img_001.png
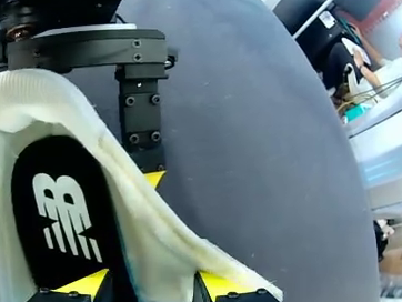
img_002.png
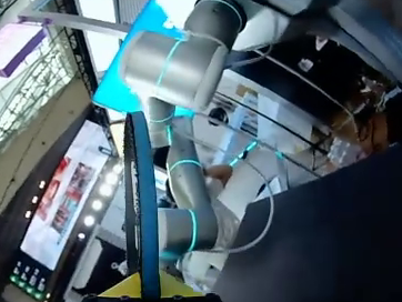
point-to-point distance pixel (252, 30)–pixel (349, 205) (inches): 18.4
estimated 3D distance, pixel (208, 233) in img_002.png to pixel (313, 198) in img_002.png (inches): 12.6
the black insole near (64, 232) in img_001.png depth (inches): 4.4
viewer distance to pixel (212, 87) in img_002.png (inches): 15.5
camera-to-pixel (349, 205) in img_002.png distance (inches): 17.4
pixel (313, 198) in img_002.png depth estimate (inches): 23.5
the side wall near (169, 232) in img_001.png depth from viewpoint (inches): 3.6
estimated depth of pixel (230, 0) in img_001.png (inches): 14.1
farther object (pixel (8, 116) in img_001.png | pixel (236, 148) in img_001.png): pixel (236, 148) in img_001.png
